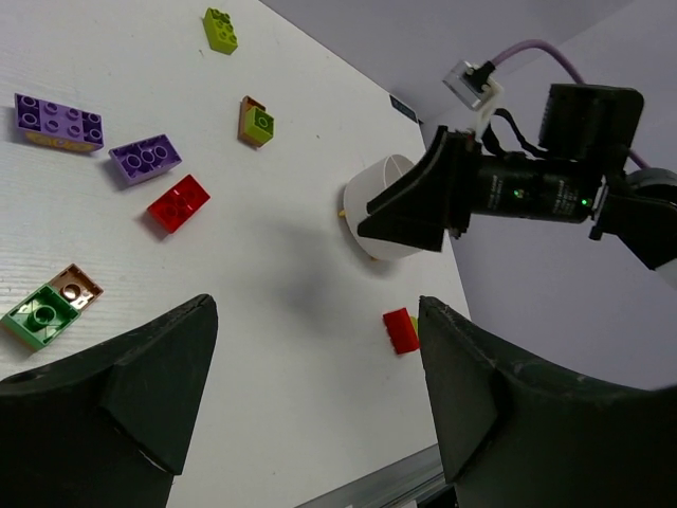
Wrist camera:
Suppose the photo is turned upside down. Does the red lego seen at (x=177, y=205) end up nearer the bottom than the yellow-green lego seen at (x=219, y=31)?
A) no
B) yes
A
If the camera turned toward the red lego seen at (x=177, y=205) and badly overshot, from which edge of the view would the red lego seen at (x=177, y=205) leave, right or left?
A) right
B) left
A
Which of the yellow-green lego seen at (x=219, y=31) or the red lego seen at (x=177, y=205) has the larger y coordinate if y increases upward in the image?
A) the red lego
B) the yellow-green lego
B
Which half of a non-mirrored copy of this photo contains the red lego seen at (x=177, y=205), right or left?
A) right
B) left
B
